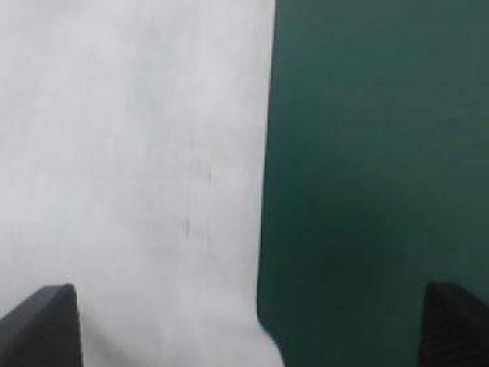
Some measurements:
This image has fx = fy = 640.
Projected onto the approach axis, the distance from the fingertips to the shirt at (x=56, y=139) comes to 7.4 cm.
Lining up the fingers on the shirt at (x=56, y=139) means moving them 5.4 cm to the left and 1.3 cm up.
